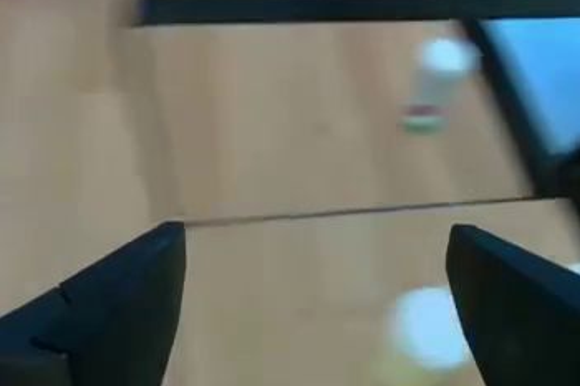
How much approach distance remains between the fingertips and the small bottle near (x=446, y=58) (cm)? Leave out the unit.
21.1

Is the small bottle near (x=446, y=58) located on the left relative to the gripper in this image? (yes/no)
No

